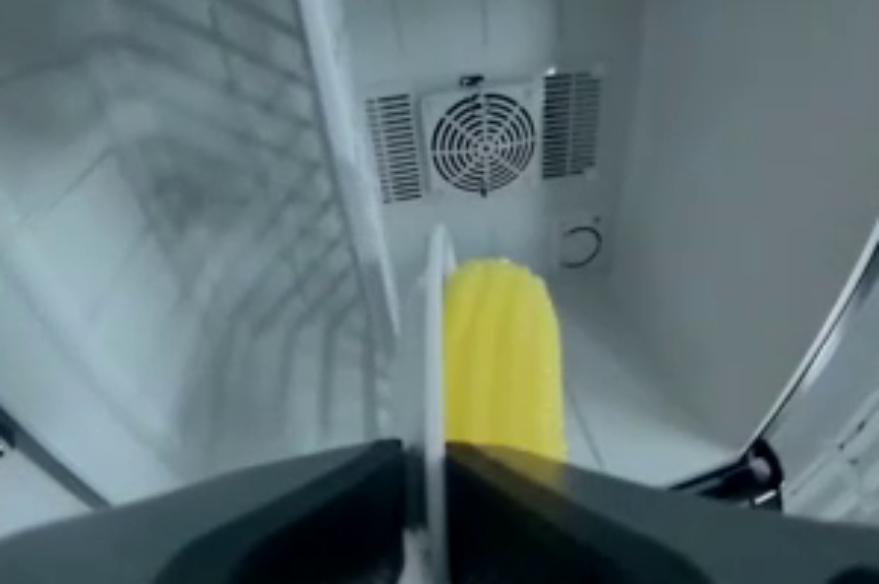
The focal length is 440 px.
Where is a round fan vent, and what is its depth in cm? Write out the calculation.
Position in the image: (482, 146)
Opposite edges: (432, 143), (535, 143)
Size in the image = 535 - 432 = 103 px
Physical size ≈ 8.1 cm
Depth = focal length · physical size / size in the image = 440 · 8.1 / 103 = 34.6 cm
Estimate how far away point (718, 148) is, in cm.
25.9
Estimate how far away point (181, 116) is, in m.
0.288
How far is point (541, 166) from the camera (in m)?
0.356
